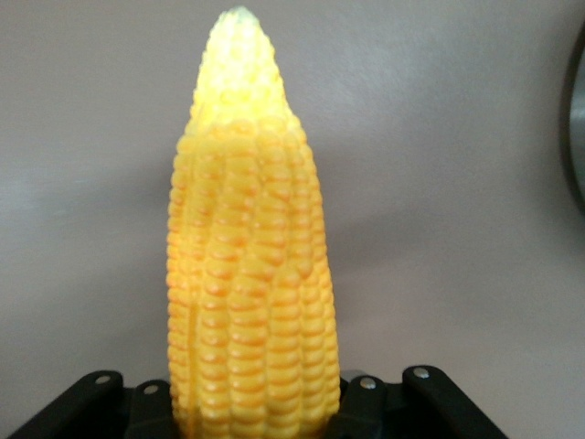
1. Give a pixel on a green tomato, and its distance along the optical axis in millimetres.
There isn't a green tomato in this view.
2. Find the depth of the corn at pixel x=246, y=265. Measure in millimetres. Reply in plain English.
90 mm, roughly.
